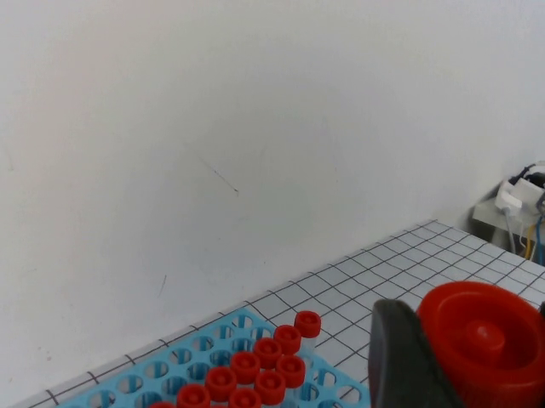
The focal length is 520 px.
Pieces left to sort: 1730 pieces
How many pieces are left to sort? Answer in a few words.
1730 pieces

What's the distance from my viewpoint to the spot at pixel (398, 380), in cm? Roughly is fine. Use a full sentence.
The depth at the spot at pixel (398, 380) is 8 cm.

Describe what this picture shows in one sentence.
A gripper's dark fingers are around a red round object, near a light blue tray with round holes and several red pieces, on a white surface with a black grid in front of a plain pale wall.

Work out whether the spot at pixel (56, 89) or the cap at (482, 339) is the more distant one. Use a full sentence.
Checking the spot at pixel (56, 89) against the cap at (482, 339), the farther from the camera turns out to be the spot at pixel (56, 89).

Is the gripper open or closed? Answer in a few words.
Closed around a red object

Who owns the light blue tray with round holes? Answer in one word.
Unknown

